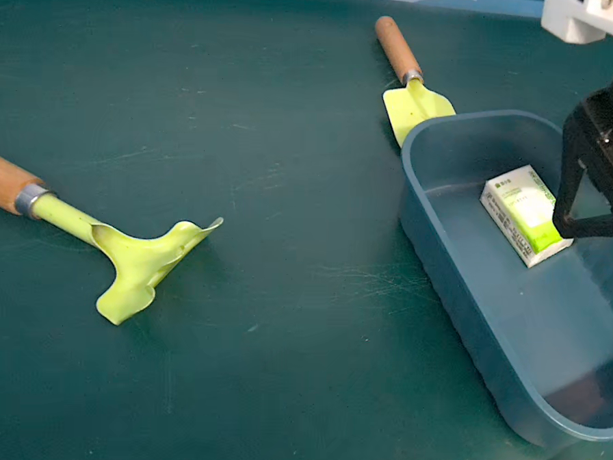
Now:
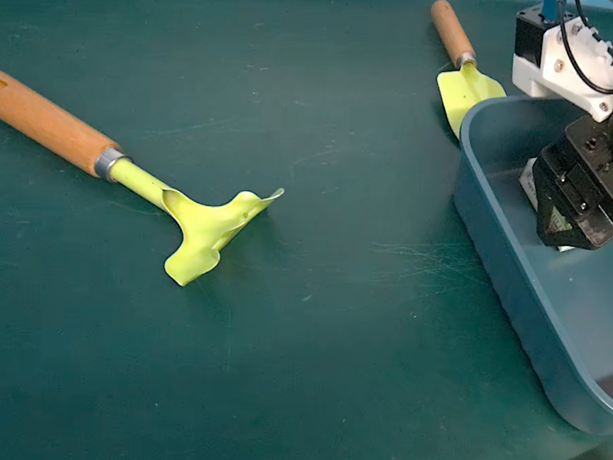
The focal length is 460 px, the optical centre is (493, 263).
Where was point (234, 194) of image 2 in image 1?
[170, 225]
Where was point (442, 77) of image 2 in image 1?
[389, 94]
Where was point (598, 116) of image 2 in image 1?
moved
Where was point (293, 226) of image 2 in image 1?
[235, 255]
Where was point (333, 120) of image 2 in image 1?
[276, 142]
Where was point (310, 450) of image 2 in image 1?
out of view
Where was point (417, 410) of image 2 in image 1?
[370, 435]
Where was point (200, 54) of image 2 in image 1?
[131, 79]
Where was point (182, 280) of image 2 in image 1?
[116, 319]
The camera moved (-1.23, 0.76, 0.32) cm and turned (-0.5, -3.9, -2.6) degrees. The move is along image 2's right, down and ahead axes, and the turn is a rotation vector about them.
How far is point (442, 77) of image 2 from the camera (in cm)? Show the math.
Match in image 1: (389, 94)
Lens distortion: small, but non-square pixels can throw off triangulation
Depth ≈ 40.0 cm
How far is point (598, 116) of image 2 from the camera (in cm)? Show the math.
Match in image 1: it moved, so can't triangulate
Depth ≈ 28.4 cm
